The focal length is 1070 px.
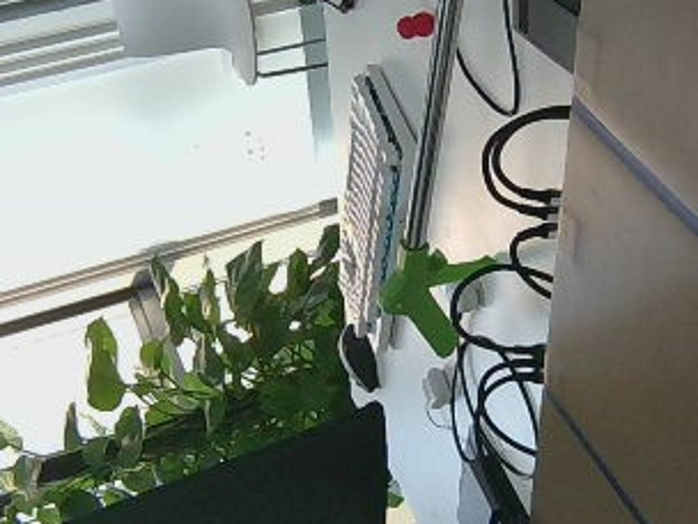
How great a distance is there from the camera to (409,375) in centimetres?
137.4

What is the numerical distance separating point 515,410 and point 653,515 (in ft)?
1.057

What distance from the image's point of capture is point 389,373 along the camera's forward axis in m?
1.477

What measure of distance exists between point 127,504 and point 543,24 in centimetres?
52.2

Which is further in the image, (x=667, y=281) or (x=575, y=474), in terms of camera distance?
(x=575, y=474)

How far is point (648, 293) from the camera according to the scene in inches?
22.92

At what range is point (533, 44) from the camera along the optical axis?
0.731 m

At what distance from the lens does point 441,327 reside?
1.003 metres

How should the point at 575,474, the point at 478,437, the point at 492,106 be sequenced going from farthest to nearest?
the point at 478,437 → the point at 492,106 → the point at 575,474

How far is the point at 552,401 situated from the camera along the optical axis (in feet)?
2.490

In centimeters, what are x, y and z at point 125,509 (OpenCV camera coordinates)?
(-19.0, 21.0, 91.1)

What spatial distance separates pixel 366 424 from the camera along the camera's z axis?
0.981 metres

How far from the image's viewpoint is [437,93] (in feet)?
2.685

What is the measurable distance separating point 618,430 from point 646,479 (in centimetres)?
3.5

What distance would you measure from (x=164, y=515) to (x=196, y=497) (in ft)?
0.105

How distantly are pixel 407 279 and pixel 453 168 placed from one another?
0.139m

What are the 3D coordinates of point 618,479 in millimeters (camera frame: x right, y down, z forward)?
(176, 141, 690)

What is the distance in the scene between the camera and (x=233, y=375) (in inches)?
119.62

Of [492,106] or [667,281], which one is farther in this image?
[492,106]

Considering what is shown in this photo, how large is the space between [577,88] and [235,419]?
8.368 ft

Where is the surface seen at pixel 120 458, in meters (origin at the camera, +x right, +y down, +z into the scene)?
(-0.630, 0.542, 2.956)

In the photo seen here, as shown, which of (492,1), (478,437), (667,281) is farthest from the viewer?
(478,437)

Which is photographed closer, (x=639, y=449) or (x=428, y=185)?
(x=639, y=449)
